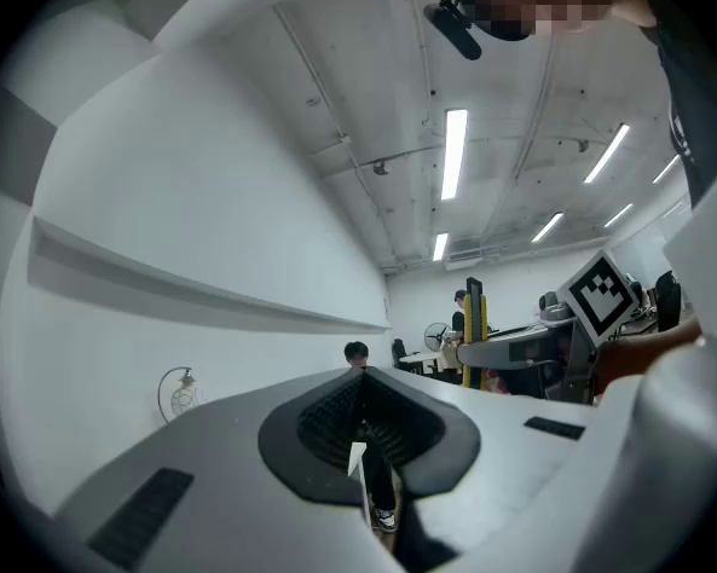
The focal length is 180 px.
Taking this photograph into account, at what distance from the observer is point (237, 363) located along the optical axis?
2.730ft

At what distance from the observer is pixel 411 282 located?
5.020 metres

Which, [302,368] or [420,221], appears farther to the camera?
[420,221]

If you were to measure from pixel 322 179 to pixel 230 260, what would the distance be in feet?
5.439

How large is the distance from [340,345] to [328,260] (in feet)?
3.225

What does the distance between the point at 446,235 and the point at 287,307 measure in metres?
2.926

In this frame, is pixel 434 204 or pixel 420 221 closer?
pixel 434 204

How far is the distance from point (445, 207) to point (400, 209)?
870 millimetres

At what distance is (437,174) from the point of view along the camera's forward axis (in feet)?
7.527

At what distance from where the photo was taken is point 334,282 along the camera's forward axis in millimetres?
1829

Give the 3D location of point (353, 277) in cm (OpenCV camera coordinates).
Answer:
(-6.6, -12.2, 244.9)

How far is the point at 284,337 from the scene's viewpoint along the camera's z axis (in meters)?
1.235

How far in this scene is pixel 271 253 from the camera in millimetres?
1020

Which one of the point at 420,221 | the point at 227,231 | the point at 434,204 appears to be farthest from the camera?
the point at 420,221

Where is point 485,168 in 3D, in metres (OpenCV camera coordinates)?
(1.947, -1.803, 2.150)

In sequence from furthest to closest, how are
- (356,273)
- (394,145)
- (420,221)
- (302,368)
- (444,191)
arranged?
(420,221)
(356,273)
(444,191)
(394,145)
(302,368)

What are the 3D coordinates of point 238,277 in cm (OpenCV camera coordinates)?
(-56.3, -3.9, 77.5)

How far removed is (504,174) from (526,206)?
4.455 feet

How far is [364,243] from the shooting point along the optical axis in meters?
3.498

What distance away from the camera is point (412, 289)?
495.3cm

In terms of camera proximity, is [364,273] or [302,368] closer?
[302,368]

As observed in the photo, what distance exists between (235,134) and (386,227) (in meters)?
2.880

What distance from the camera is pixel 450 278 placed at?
15.604ft
